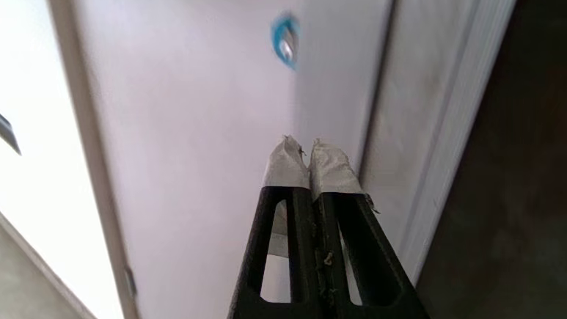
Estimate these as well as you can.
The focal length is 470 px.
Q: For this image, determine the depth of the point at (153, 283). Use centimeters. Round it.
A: Close to 104 centimeters.
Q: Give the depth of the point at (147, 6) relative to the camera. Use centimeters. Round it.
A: Around 61 centimeters.
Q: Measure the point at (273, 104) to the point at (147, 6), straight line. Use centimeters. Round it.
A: Best guess: 22 centimeters.
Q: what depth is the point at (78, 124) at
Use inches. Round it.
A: That's 34 inches.
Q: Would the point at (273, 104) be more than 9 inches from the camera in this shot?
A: Yep.
